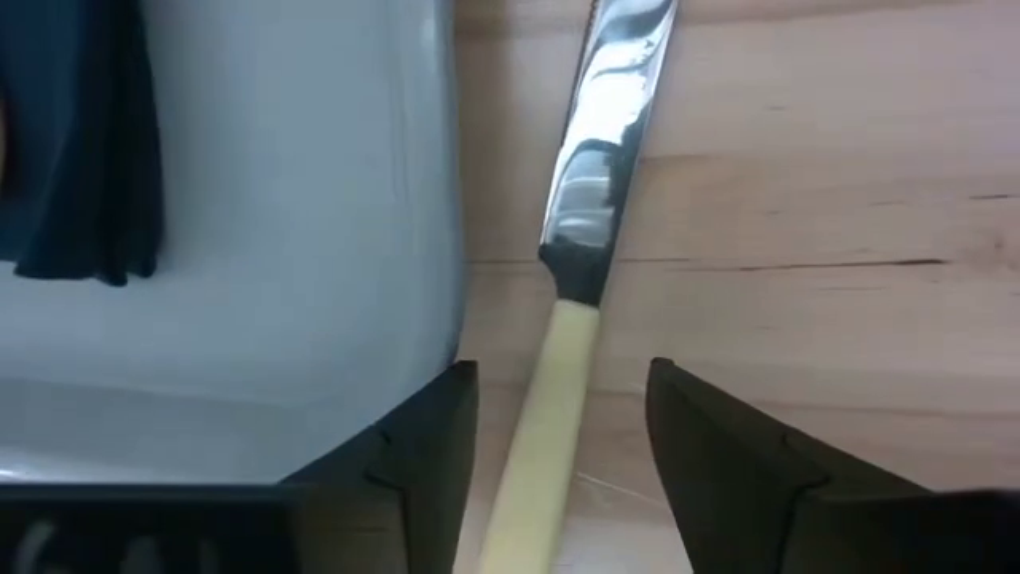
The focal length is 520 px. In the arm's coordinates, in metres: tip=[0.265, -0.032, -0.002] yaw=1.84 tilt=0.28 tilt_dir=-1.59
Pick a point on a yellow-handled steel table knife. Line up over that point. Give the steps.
Yellow-handled steel table knife: pixel (577, 239)
Where the gripper would land: (568, 363)
Gap right in the picture ≈ 0.001 m
Gap up in the picture ≈ 0.027 m
Picture right, in the arm's axes = (cos(yaw), sin(yaw)) = (cos(1.84), sin(1.84)) = (-0.266, 0.964)
Picture up, in the arm's axes = (-sin(yaw), cos(yaw)) = (-0.964, -0.266)
Move = gap right × picture right + gap up × picture up = 0.001 × (-0.266, 0.964) + 0.027 × (-0.964, -0.266) = (-0.026, -0.006) m
New position = tip + move = (0.265, -0.032) + (-0.026, -0.006) = (0.239, -0.038) m
Distance to move = √((-0.026)² + (-0.006)²) = 0.027 m
Lined up already (within 0.02 m)? 0.027 ≥ 0.02, so no
